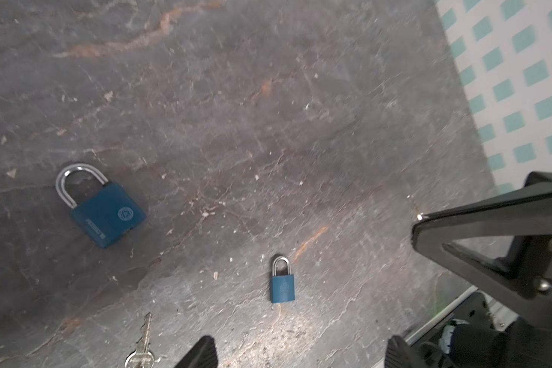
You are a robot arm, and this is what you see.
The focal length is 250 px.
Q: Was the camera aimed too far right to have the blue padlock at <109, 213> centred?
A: yes
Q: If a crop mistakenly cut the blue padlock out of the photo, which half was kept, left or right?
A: right
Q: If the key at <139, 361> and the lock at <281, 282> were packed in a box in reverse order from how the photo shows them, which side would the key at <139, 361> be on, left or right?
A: right
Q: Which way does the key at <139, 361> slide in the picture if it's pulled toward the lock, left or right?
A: right
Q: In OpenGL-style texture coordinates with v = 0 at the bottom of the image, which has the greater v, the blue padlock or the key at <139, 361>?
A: the blue padlock
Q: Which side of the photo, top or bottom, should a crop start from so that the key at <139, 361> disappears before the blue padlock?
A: bottom
